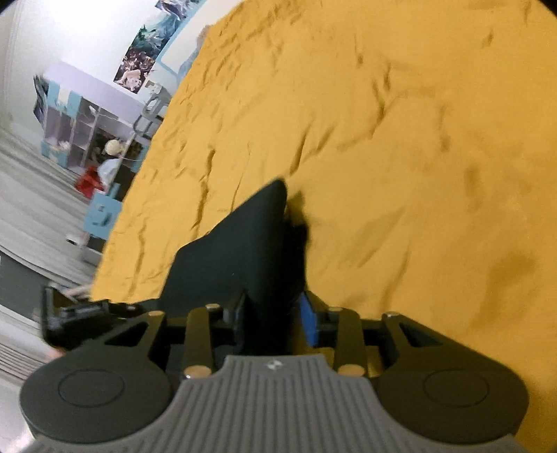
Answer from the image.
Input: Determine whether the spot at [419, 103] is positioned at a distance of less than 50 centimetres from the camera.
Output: Yes.
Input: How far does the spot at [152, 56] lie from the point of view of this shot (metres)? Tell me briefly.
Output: The spot at [152, 56] sits 1.686 metres from the camera.
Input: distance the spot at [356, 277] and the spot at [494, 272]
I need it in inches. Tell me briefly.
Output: Taking depth into account, the spot at [356, 277] and the spot at [494, 272] are 3.5 inches apart.
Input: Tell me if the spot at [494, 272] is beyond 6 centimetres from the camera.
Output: Yes.
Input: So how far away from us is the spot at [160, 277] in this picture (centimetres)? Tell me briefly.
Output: Measured from the camera, the spot at [160, 277] is 45.8 centimetres away.
